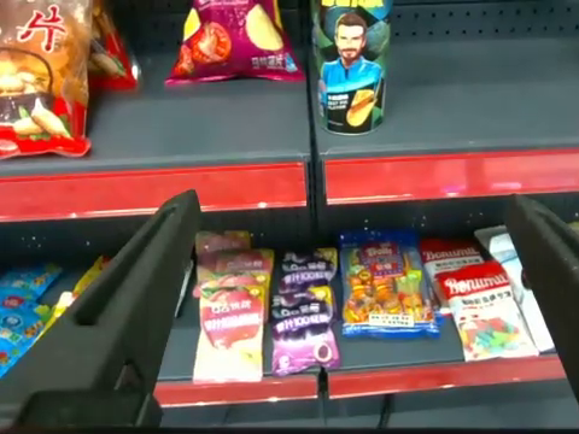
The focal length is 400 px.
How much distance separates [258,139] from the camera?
1.235 feet

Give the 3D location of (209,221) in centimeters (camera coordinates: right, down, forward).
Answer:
(-15.5, 1.0, 79.7)

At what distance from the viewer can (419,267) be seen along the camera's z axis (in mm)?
720

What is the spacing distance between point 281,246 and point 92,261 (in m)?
0.388

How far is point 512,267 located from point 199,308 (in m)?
0.568

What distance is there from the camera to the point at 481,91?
429 mm

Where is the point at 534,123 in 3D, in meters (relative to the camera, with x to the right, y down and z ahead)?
(0.242, -0.092, 0.363)

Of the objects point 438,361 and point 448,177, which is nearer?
point 448,177

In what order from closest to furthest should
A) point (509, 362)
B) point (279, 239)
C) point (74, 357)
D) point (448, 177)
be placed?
point (74, 357) → point (448, 177) → point (509, 362) → point (279, 239)

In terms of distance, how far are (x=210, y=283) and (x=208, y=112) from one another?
38.6cm

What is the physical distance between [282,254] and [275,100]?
42.2 cm

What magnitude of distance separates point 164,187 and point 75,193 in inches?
3.22

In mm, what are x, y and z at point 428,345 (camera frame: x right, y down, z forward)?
(235, 216, 631)

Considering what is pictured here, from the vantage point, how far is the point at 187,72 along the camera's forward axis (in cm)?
49.5

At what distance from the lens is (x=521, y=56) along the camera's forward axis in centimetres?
50.8

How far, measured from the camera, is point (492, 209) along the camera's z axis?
78.9cm

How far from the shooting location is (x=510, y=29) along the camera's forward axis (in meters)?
0.553

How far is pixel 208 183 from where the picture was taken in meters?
0.358

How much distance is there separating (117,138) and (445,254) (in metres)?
0.610

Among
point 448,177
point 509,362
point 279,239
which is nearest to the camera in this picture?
point 448,177

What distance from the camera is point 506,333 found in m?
0.619

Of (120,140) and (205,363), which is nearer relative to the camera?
(120,140)

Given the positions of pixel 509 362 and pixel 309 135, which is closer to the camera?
pixel 309 135
